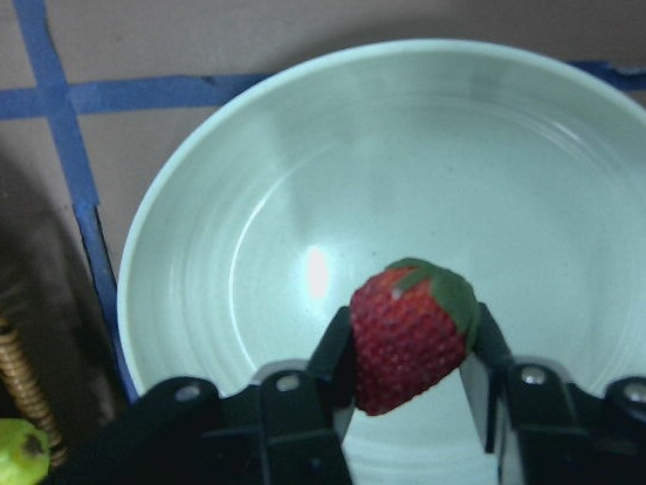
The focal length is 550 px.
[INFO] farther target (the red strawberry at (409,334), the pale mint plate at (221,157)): the pale mint plate
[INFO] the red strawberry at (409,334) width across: 0.03 m
